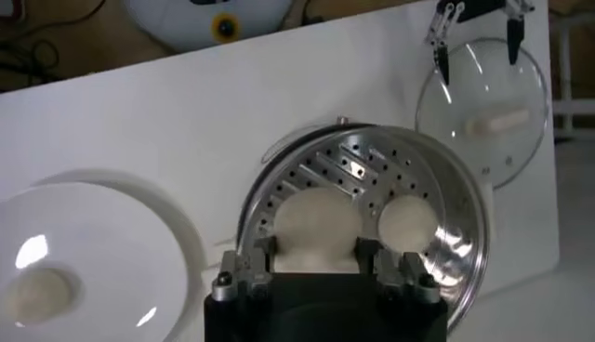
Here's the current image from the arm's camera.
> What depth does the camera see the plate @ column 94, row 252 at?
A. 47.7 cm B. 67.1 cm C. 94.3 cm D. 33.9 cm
A.
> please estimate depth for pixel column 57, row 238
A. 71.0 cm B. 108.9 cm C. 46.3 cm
C.
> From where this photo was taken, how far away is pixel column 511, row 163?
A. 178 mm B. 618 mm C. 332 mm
B.
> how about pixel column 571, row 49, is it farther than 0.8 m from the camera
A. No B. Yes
B.
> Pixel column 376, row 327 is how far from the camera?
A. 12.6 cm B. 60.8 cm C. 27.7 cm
A.
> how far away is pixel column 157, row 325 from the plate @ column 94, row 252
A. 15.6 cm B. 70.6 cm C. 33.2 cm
A.
